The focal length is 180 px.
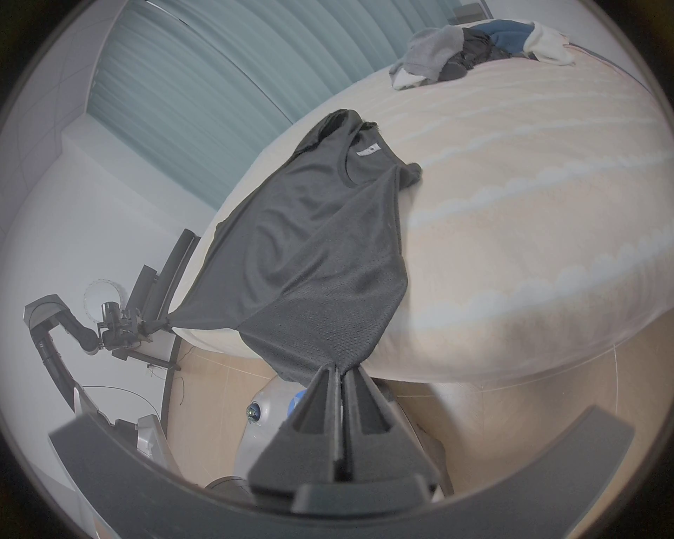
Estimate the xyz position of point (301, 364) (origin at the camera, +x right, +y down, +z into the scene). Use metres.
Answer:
(-0.025, 0.067, 0.119)

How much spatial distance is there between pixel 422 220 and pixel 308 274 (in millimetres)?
115

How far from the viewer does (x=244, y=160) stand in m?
1.62

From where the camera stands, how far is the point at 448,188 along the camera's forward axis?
0.13 metres

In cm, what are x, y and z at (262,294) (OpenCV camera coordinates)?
(-9.3, 3.0, 21.7)

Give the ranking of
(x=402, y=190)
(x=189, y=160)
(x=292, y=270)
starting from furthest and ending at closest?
(x=189, y=160)
(x=292, y=270)
(x=402, y=190)

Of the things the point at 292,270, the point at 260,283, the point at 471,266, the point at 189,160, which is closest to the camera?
the point at 471,266

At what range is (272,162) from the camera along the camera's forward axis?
0.63 metres

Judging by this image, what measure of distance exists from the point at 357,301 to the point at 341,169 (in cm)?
20.1

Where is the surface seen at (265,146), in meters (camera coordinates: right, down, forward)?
(-0.686, -1.193, 1.484)

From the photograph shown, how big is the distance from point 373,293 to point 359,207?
0.289 feet

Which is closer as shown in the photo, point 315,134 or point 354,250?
point 354,250

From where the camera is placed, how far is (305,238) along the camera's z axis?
209 mm

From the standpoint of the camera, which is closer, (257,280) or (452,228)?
(452,228)

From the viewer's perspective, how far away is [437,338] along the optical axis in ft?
0.33

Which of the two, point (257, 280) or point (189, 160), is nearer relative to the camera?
point (257, 280)

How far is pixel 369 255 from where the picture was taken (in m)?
0.14

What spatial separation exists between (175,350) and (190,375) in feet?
2.19

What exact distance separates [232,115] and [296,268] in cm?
193.6

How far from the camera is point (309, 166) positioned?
307 mm

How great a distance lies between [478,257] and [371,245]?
0.08 meters

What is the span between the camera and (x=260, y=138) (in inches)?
55.55

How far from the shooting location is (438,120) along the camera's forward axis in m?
0.18
